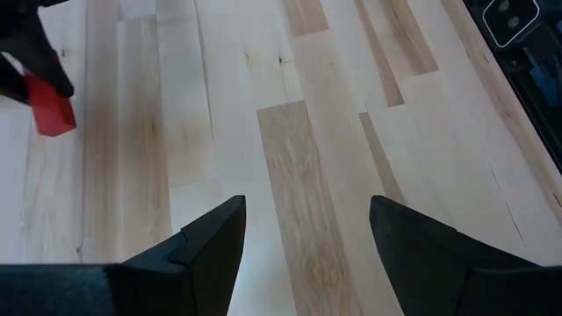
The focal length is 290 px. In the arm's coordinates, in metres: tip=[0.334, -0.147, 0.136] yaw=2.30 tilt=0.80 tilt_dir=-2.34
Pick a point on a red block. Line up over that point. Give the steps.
Red block: at (54, 114)
Where the gripper would land: (309, 254)
Gap right in the image ≈ -0.199 m
Gap up in the image ≈ 0.101 m
Image right, in the arm's axes = (cos(yaw), sin(yaw)) = (cos(2.30), sin(2.30)) = (-0.666, 0.746)
Image up, in the arm's axes = (-sin(yaw), cos(yaw)) = (-0.746, -0.666)
Move = gap right * image right + gap up * image up = -0.199 * (-0.666, 0.746) + 0.101 * (-0.746, -0.666) = (0.057, -0.216) m
Goal = tip + move = (0.334, -0.147) + (0.057, -0.216) = (0.391, -0.363) m
Length of the move = sqrt(0.057^2 + (-0.216)^2) = 0.223 m
Lined up to begin with (within 0.02 m)? 0.223 >= 0.02, so no
